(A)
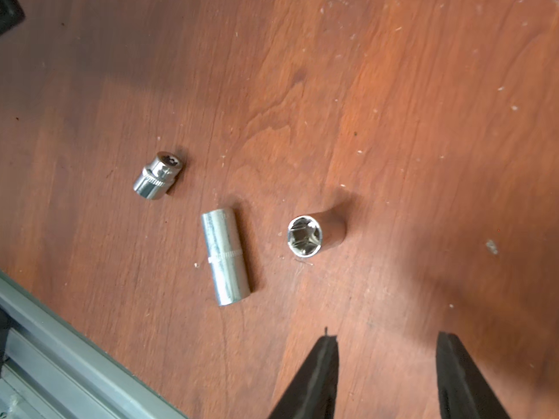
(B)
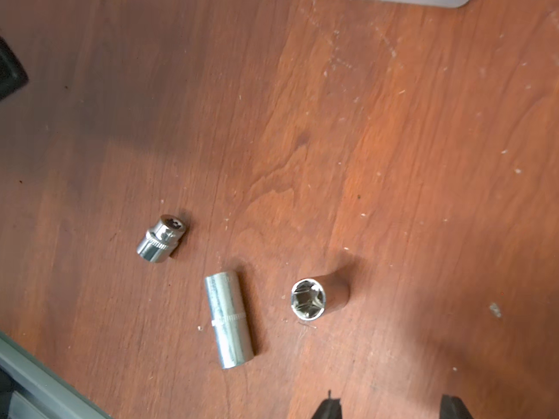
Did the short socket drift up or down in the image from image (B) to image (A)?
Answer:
up
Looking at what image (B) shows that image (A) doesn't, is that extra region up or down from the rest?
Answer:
up
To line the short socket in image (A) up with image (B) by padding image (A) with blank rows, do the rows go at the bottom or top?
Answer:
top
